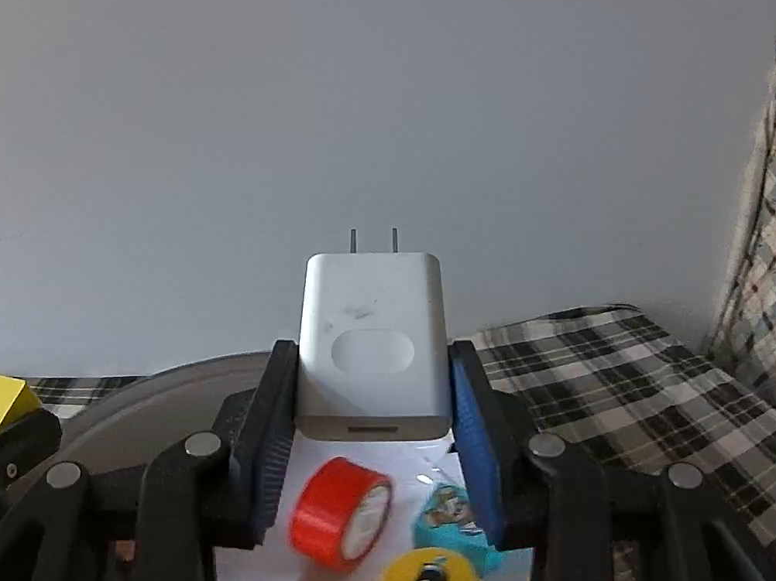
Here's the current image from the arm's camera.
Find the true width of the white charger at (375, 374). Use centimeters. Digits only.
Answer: 3.5
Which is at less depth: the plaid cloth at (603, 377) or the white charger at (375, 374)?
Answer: white charger
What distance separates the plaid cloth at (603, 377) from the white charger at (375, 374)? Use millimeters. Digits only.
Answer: 305
